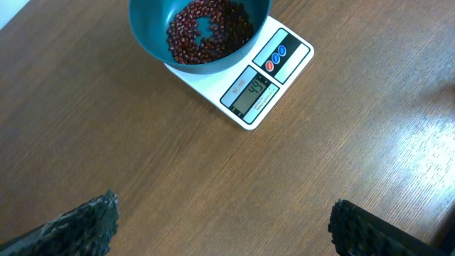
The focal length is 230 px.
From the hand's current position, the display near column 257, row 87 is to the right.
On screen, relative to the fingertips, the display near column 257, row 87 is higher.
